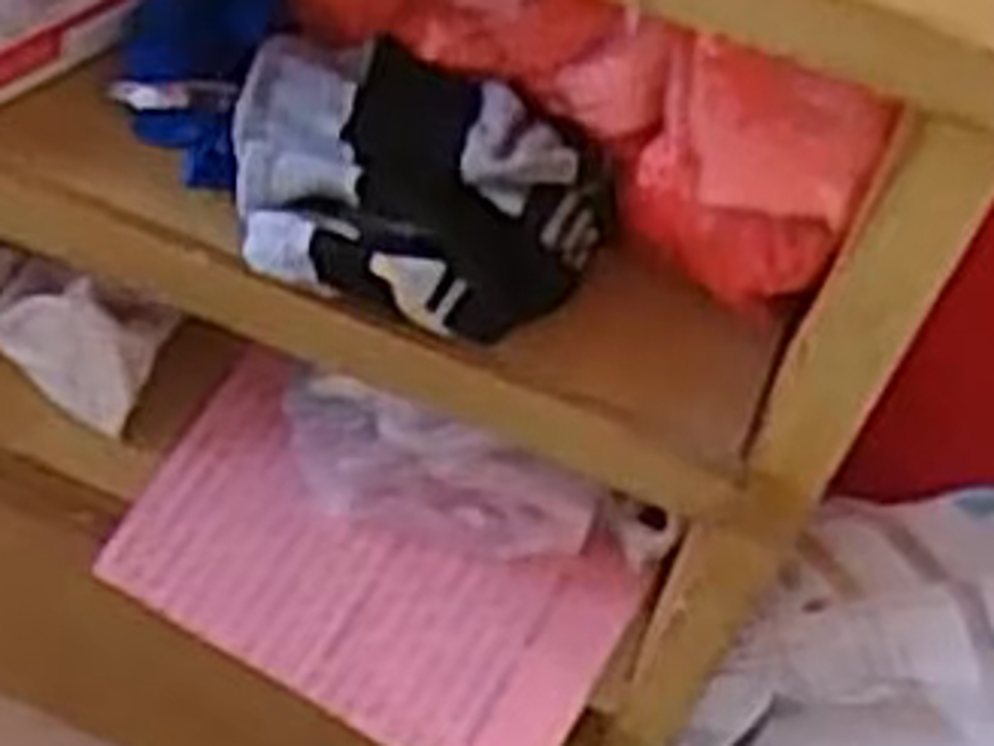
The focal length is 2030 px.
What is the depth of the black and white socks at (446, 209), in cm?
71.8
